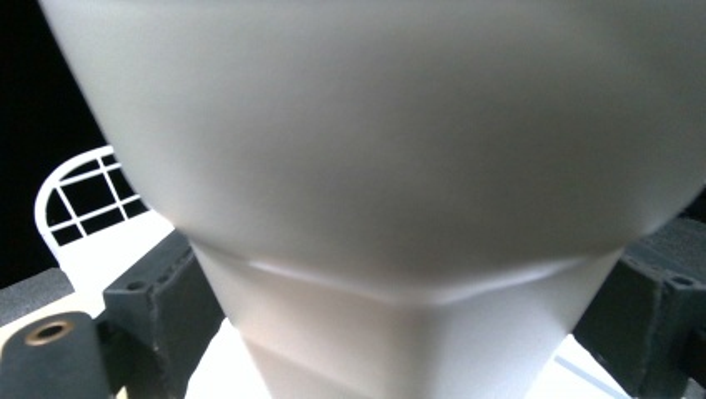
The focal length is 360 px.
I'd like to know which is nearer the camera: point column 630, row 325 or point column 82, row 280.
point column 630, row 325
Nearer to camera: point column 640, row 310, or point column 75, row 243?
point column 640, row 310
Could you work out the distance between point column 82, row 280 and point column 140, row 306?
17.2 centimeters
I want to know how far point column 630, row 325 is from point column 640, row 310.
0.4 centimeters
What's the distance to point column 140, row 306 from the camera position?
6.5 centimeters
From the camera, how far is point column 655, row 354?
6.8 centimeters
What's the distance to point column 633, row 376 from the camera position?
7.2 centimeters
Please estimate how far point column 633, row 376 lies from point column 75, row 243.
27.2 centimeters
